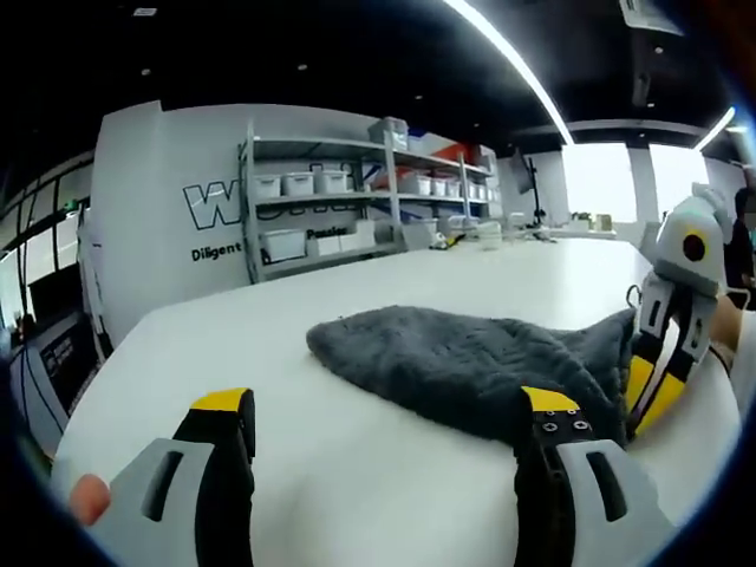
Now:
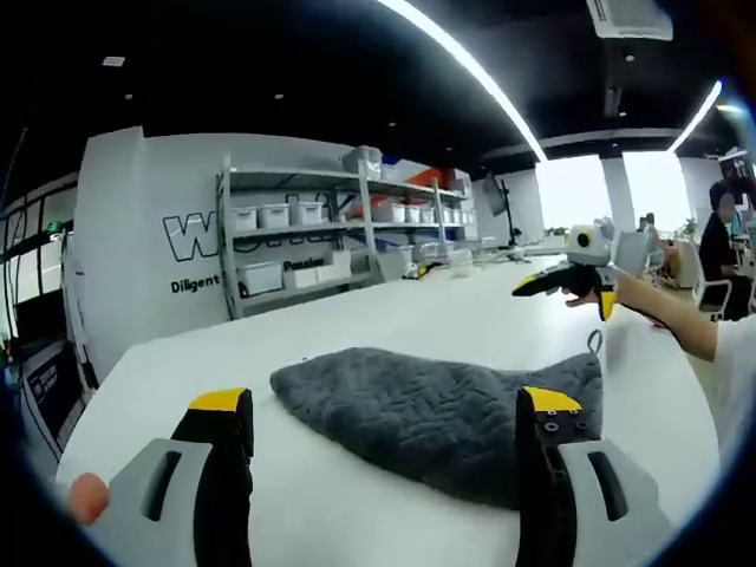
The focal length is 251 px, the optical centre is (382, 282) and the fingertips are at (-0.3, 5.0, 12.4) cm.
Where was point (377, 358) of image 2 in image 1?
[424, 315]
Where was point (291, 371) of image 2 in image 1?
[330, 328]
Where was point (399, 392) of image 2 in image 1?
[458, 346]
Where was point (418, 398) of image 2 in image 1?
[481, 351]
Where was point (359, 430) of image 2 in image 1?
[428, 382]
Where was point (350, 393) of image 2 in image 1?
[405, 348]
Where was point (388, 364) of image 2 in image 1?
[437, 320]
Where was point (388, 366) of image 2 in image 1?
[438, 322]
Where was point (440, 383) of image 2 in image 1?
[496, 337]
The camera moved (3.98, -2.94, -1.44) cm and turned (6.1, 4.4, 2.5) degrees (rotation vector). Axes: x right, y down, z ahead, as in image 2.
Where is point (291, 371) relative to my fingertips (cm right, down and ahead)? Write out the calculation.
In image 1: (330, 328)
Lens distortion: too large to triangulate
Depth ~ 30.7 cm
Right of the camera ~ -12.3 cm
Down from the camera ~ 12.0 cm
Offset = (right, down, depth) - fingertips = (-12.3, 12.0, 30.7) - (-0.3, 5.0, 12.4) = (-12.0, 7.0, 18.3) cm
If I closed now, would that point be between the fingertips? no
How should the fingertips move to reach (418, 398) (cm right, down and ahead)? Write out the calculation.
In image 1: (481, 351)
Lens distortion: too large to triangulate
Depth ~ 21.2 cm
Right of the camera ~ 3.3 cm
Down from the camera ~ 10.7 cm
Offset = (right, down, depth) - fingertips = (3.3, 10.7, 21.2) - (-0.3, 5.0, 12.4) = (3.6, 5.7, 8.8) cm
If I closed now, would that point be between the fingertips? no
